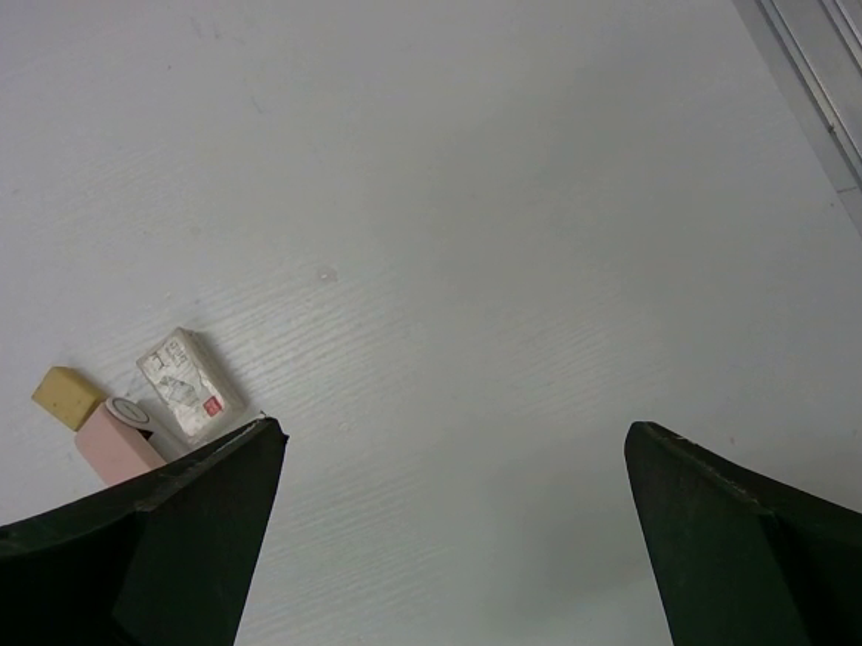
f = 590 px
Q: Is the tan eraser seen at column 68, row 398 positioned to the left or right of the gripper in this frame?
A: Going by the photo, left.
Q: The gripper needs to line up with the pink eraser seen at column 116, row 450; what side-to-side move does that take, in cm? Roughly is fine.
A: 16 cm left, roughly.
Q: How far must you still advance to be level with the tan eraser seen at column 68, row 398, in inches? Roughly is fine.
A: Around 4 in forward.
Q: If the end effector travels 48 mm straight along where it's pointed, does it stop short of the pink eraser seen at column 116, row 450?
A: Yep.
